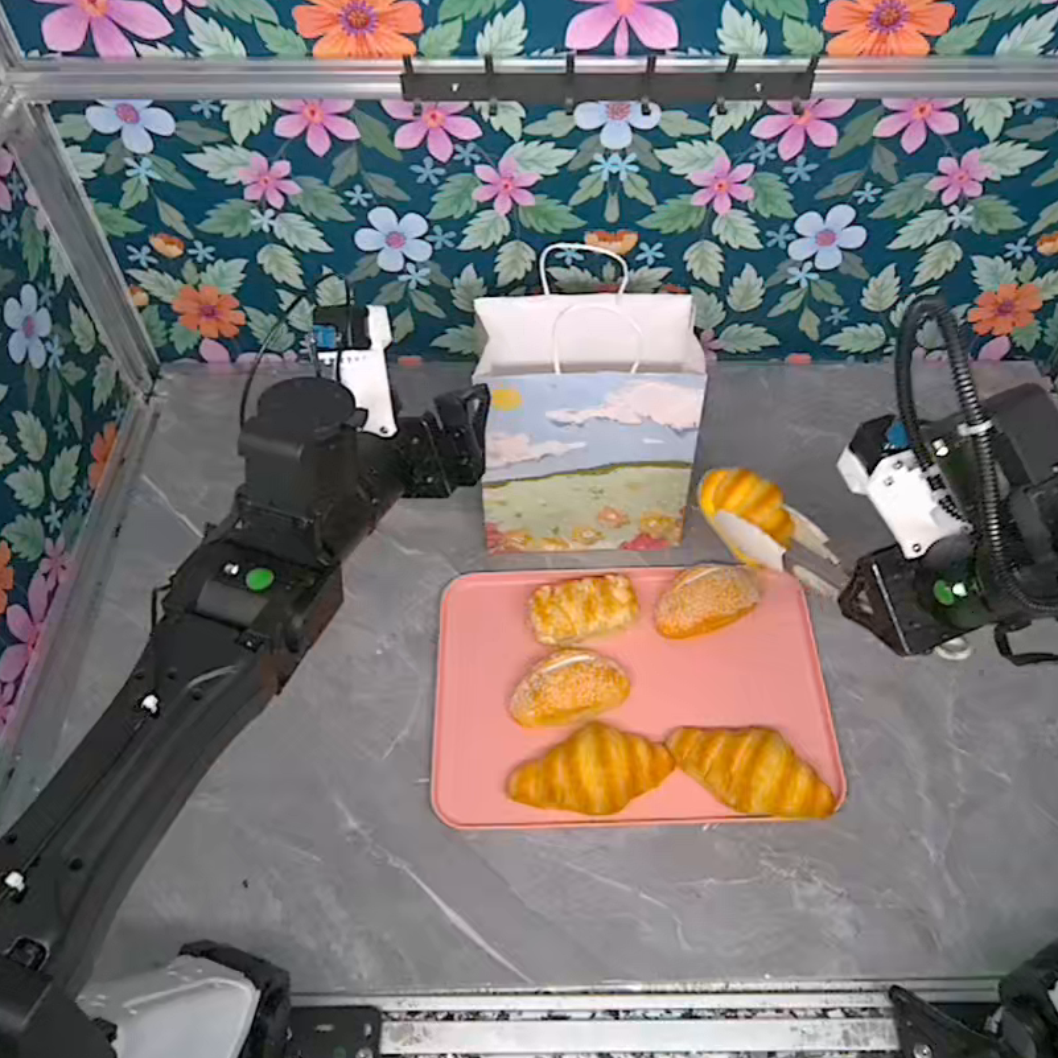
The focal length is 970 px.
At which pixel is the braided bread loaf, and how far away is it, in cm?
(564, 612), 96.3 cm
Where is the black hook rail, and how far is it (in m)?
(571, 82), 0.923 m
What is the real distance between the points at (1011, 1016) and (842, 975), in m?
0.16
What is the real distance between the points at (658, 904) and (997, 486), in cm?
51.0
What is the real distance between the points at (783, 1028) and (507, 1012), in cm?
22.3
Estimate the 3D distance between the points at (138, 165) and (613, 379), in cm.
58.7
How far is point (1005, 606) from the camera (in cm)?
54.4
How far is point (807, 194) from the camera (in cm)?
107.6
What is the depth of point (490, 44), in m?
0.94
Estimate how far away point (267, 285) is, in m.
1.18
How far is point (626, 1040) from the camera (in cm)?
77.7
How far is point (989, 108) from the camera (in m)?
0.99
